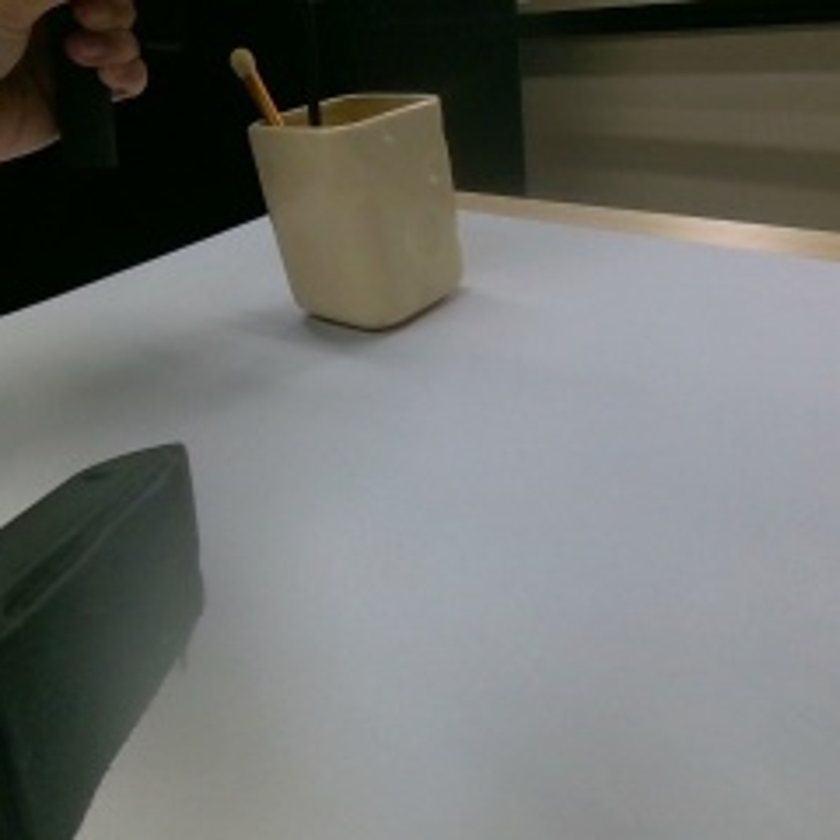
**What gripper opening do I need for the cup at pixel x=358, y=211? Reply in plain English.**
I'd say 9.9cm.

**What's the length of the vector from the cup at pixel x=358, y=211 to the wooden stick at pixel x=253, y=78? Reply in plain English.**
Best guess: 9.7cm.

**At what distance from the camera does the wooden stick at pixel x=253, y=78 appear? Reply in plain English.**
39.9cm, roughly.

